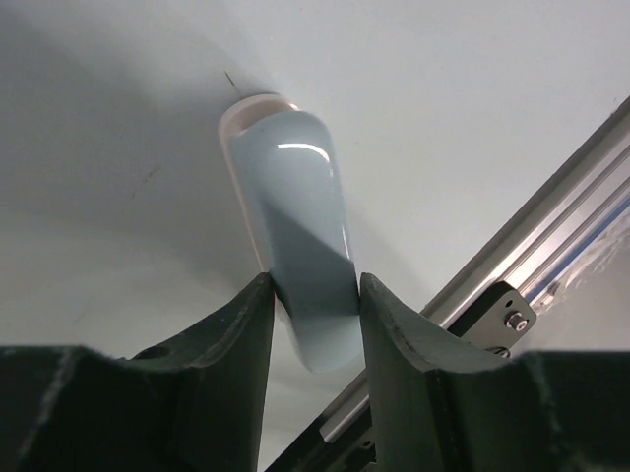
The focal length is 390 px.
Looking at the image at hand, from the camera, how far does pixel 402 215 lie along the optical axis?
19.3 cm

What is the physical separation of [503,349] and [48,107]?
30.9 cm

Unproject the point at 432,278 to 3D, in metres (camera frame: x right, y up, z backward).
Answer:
(0.067, -0.024, -0.229)

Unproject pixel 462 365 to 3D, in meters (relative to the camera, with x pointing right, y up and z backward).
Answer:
(0.024, -0.021, -0.065)

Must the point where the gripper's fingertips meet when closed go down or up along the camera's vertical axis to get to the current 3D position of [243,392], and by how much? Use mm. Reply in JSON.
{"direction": "down", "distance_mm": 18}

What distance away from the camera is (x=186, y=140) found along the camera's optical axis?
13.1 centimetres

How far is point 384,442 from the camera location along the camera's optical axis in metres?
0.091

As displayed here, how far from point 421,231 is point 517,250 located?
0.292 ft

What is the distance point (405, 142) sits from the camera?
171 millimetres

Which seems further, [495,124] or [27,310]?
[495,124]

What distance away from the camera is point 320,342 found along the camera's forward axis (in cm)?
14.7

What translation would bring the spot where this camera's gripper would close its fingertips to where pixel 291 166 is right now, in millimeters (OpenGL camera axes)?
(-7, 39, 31)

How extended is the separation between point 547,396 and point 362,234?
156 millimetres

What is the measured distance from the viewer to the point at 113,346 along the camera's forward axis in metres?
0.160

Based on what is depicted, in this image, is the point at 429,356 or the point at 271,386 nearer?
the point at 429,356

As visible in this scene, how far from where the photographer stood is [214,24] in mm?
117

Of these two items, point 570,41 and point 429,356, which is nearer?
point 429,356

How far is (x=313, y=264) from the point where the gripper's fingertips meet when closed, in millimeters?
17

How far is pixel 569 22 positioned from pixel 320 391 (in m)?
0.236

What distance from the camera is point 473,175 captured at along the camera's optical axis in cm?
20.0

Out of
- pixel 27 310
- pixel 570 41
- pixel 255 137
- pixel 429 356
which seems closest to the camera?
pixel 429 356

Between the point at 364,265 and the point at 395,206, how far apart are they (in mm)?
34

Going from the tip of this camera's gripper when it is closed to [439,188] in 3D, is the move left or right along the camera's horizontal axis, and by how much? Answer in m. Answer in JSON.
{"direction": "right", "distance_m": 0.062}

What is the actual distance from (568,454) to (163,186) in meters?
0.135

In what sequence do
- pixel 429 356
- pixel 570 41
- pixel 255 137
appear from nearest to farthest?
pixel 429 356
pixel 255 137
pixel 570 41

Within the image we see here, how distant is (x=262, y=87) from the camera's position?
13.3 cm

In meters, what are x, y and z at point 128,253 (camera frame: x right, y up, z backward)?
(-0.071, -0.005, -0.143)
